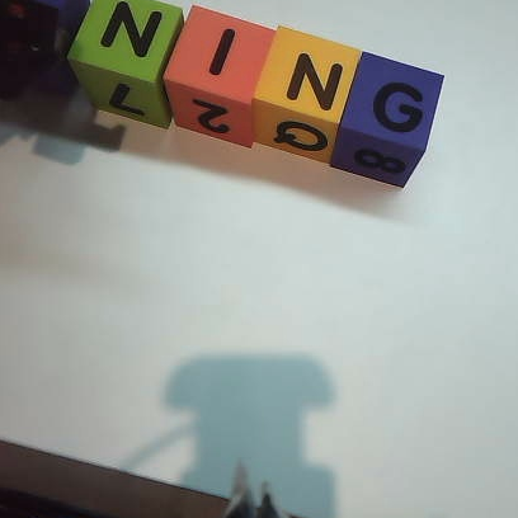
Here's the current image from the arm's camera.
1. Compute the real length of the red-orange cube at (213, 71). Round it.
3 in
2. Is the breadth of the blue block at (385, 126) smaller than 3 in? Yes or no?
yes
3. For a two-finger grasp, how wide is the red-orange cube at (213, 71)? Round it.
2 in
